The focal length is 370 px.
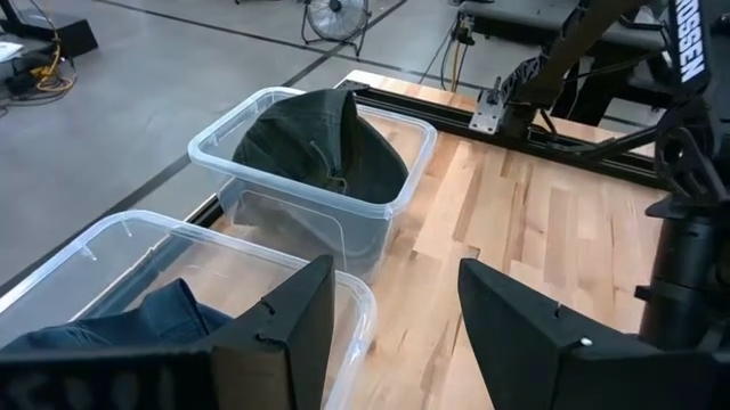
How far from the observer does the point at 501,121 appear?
72.9cm

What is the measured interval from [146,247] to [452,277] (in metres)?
0.382

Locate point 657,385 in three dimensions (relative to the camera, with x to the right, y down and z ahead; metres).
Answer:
(0.034, 0.021, 0.043)

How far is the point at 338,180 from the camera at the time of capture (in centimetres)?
50.6

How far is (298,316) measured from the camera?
68 mm

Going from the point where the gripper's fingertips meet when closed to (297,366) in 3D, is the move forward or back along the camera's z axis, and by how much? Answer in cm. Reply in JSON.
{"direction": "back", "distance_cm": 4.2}

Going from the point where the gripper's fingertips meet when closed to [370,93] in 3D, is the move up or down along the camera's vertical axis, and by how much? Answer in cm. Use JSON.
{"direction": "up", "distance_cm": 29.2}

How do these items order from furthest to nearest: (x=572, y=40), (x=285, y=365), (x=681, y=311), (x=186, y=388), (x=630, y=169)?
(x=630, y=169), (x=572, y=40), (x=681, y=311), (x=285, y=365), (x=186, y=388)

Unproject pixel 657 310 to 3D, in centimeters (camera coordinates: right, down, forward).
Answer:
(21.8, 7.7, 27.5)

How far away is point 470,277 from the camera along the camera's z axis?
0.312 feet

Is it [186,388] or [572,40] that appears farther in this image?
[572,40]

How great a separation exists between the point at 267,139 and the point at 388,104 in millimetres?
415

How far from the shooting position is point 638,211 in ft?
2.170

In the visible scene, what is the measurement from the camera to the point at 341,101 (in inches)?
18.86

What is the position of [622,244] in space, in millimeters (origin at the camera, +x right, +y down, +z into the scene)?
(409, 57, 590)

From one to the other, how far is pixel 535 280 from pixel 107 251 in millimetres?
527

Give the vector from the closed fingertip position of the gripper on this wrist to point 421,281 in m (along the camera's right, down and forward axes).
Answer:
(0.061, 0.080, 0.389)

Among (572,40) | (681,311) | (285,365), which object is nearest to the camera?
(285,365)

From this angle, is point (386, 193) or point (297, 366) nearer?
point (297, 366)

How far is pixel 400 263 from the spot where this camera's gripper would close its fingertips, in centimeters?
41.7

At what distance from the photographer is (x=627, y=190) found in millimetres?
706

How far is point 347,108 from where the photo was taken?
48.4 cm

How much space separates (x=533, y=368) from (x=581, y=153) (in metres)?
0.759

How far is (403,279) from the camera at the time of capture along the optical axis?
0.500 m

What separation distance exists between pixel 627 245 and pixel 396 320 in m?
0.415

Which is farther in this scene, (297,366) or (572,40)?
(572,40)

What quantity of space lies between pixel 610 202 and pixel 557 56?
316 mm
